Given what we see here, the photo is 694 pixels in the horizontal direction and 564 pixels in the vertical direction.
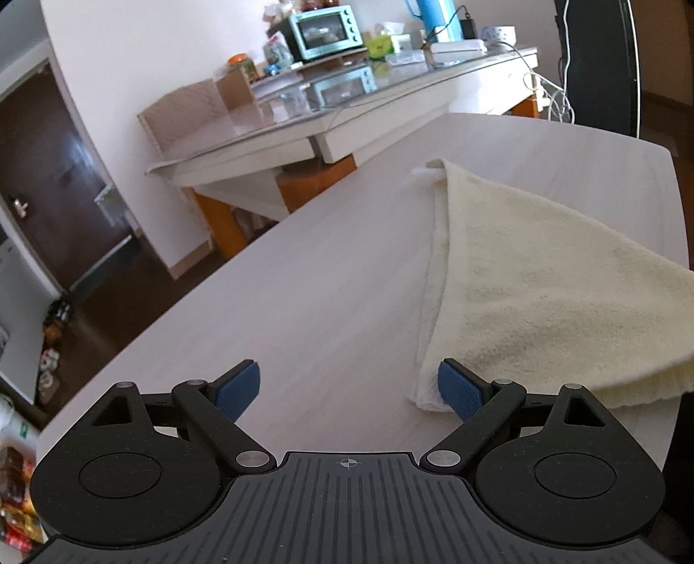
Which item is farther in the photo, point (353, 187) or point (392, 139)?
point (392, 139)

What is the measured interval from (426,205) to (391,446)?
0.739 ft

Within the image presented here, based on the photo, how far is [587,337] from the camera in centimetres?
13.4

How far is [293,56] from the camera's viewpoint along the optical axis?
1445mm

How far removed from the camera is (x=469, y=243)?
0.739 ft

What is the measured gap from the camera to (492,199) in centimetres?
24.8

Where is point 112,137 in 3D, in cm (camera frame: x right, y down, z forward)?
(-118.4, -75.0, 118.8)

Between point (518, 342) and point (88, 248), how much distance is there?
336.6 centimetres

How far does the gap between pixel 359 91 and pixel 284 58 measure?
1.47 m

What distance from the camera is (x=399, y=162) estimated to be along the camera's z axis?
0.39 metres

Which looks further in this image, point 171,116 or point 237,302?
point 171,116

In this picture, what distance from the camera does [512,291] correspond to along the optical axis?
6.86 inches

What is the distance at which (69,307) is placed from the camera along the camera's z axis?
2014 mm

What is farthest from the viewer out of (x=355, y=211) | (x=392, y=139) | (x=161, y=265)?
(x=161, y=265)

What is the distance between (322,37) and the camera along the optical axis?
1.44 metres

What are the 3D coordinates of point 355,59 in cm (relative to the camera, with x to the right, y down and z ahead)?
(4.9, -135.3, 159.9)

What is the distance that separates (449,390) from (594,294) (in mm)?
115
